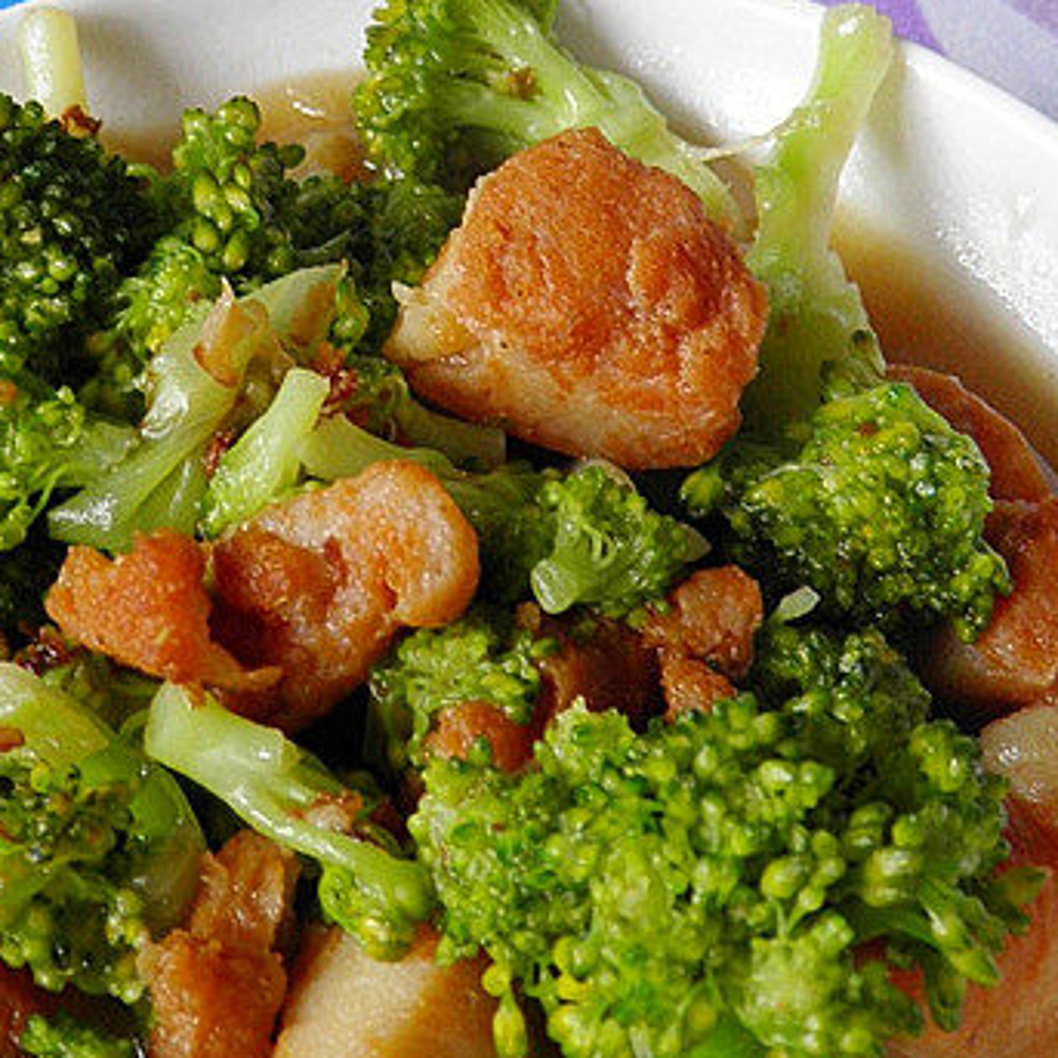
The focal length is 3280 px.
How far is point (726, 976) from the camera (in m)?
0.301
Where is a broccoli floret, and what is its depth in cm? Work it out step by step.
Position in the image: (840, 405)
Opposite edges: (828, 16), (877, 627)
Apparent size = √((877 − 828)² + (627 − 16)²) = 613 px
Real size ≈ 6.4 cm
Distance from the camera = focal length × real size / apparent size = 3280 × 6.4 / 613 = 34.2 cm
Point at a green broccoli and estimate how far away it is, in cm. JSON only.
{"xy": [751, 942], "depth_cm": 30.0}
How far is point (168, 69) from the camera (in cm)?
41.7
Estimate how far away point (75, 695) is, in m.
0.329
